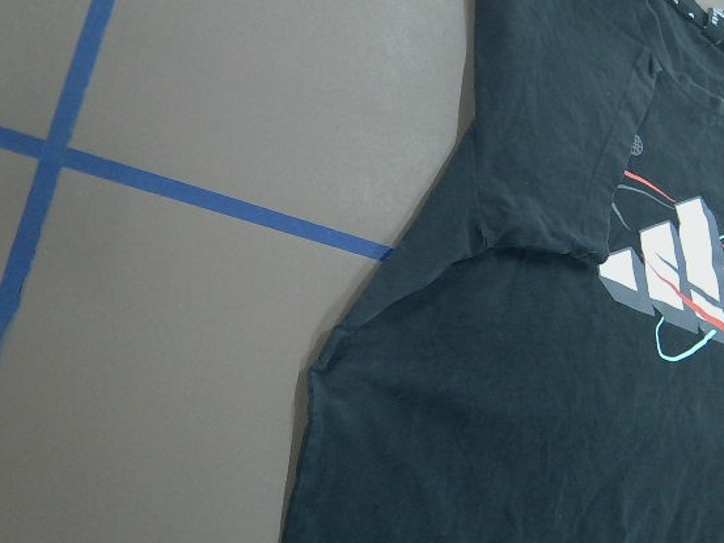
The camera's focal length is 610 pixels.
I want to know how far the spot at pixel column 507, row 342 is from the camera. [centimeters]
In camera coordinates, the spot at pixel column 507, row 342 has a depth of 38.4 centimeters.

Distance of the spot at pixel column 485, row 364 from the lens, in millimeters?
The z-distance from the camera to the spot at pixel column 485, row 364 is 374 millimeters.

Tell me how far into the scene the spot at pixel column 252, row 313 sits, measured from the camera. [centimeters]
The distance from the camera to the spot at pixel column 252, row 313 is 32.3 centimeters.

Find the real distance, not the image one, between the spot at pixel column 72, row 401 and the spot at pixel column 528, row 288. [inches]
The real-world distance between the spot at pixel column 72, row 401 and the spot at pixel column 528, row 288 is approximately 10.7 inches.

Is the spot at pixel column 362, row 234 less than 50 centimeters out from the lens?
Yes.

